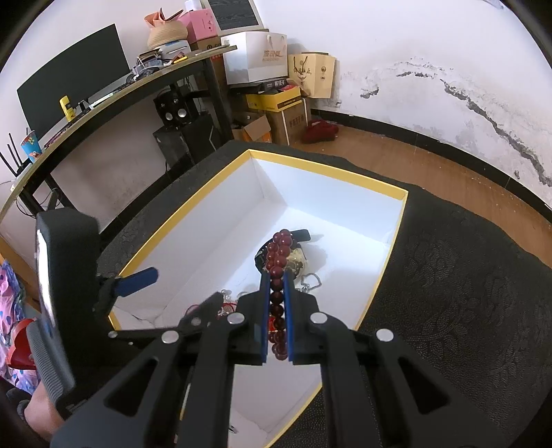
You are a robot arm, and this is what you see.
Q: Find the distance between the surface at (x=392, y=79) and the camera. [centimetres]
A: 95.7cm.
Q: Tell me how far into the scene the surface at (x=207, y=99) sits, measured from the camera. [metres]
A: 1.127m.
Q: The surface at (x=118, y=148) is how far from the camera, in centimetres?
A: 90.7cm.
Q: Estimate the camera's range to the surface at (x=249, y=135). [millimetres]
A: 1092mm.
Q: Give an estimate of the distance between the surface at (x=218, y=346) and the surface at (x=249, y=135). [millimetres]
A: 1173mm.
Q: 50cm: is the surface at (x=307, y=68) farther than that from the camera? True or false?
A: True.
